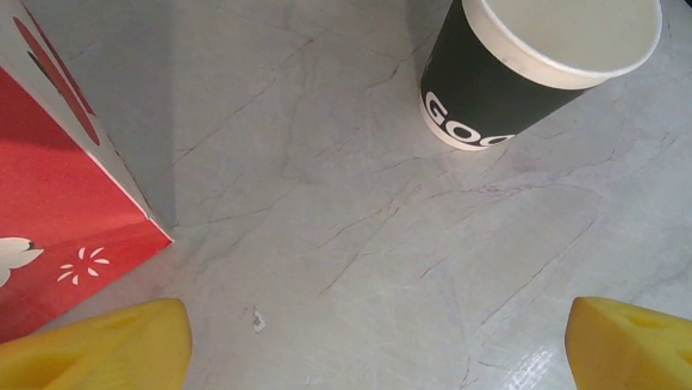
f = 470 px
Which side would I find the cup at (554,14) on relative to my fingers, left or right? Right.
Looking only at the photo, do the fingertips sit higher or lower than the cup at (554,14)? Lower.
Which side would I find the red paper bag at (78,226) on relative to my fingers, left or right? Left.
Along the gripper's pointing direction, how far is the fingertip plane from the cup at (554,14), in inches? Around 6.2 in.
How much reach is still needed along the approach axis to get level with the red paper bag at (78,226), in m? Around 0.060 m.
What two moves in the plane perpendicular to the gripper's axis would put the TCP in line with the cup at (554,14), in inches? Right 3.4 in, then up 1.2 in.
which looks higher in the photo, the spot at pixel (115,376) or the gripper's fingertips The gripper's fingertips.
